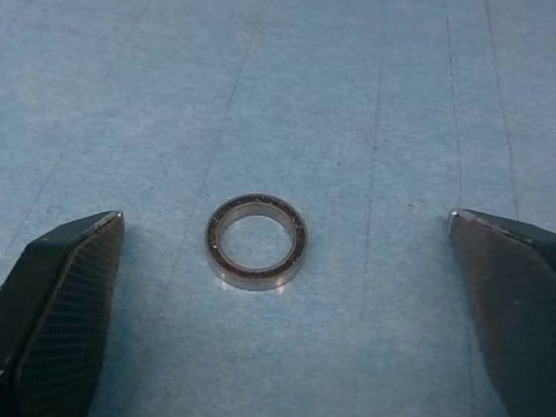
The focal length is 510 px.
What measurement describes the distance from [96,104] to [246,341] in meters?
0.078

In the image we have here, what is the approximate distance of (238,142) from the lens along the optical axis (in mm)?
126

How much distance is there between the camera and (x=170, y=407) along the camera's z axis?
3.45 inches

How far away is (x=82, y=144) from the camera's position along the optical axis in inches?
4.94

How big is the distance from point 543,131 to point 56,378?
0.124 meters

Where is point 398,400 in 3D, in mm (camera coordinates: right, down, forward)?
(21, 33, 94)

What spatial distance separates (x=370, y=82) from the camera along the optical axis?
0.470 feet

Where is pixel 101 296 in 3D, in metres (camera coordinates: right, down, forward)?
(-0.029, 0.014, 0.083)

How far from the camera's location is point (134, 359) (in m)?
0.092

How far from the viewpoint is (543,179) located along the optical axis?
12.5cm

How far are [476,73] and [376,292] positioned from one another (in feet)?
0.253

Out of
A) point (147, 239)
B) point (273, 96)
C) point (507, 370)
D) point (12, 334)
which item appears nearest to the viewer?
point (12, 334)

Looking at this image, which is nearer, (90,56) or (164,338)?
(164,338)

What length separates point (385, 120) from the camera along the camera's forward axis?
13.5cm

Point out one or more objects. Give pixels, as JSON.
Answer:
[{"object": "small metal ring", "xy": [259, 240]}]

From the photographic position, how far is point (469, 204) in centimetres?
12.0

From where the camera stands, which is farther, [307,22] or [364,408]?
[307,22]

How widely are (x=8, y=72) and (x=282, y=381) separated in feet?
0.382
